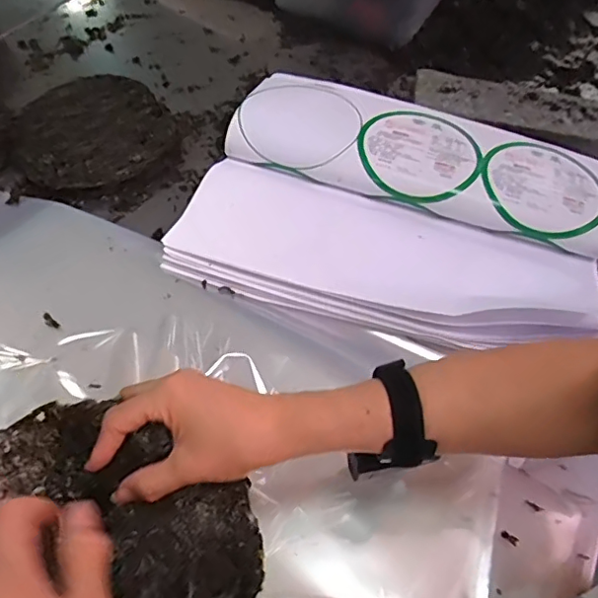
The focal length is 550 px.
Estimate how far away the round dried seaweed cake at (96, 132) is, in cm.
71.5
